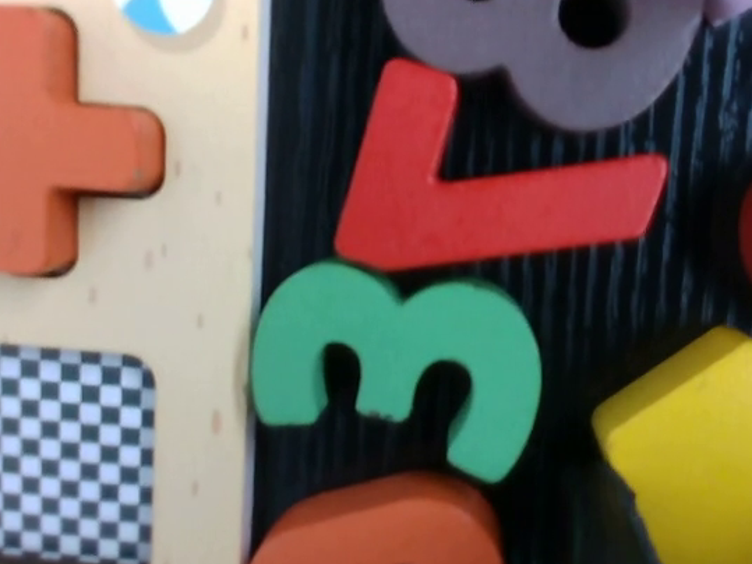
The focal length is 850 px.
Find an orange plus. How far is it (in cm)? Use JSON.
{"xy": [35, 148], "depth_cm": 10.2}
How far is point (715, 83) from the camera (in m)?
0.105
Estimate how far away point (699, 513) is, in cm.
10.5
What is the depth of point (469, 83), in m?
0.103
